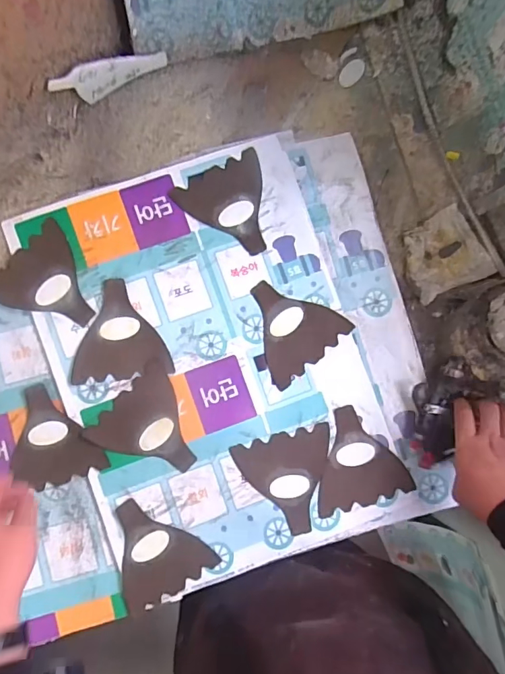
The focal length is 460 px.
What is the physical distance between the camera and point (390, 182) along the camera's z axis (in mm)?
623

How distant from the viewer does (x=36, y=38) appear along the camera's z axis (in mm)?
505

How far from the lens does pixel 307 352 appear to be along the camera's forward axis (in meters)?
0.60

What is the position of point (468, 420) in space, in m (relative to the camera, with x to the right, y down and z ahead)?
(0.249, 0.096, 0.529)

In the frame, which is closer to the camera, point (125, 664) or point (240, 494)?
point (240, 494)

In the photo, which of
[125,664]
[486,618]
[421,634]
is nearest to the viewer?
[421,634]

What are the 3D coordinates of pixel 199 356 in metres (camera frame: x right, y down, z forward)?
(-0.068, 0.025, 0.588)

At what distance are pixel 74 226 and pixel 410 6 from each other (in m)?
0.54

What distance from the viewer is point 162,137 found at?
24.21 inches

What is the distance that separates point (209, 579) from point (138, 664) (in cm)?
81.6

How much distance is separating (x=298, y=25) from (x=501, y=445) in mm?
594

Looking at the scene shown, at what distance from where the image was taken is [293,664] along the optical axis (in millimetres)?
413

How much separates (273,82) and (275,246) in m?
0.23

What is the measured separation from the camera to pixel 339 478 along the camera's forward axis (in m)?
0.58

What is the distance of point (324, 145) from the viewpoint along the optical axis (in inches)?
24.50

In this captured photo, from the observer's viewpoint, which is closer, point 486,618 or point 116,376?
point 116,376

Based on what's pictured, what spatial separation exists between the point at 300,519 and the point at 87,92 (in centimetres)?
60.2

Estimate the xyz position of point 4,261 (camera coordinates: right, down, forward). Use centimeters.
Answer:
(-31.6, -9.7, 58.6)

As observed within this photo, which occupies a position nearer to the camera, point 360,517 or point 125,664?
point 360,517

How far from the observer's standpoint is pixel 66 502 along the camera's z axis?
0.57 meters

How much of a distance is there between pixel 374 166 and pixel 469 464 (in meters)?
0.40

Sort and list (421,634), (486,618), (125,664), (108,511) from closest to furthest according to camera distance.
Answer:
(421,634), (108,511), (486,618), (125,664)

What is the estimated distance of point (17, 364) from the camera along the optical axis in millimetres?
582
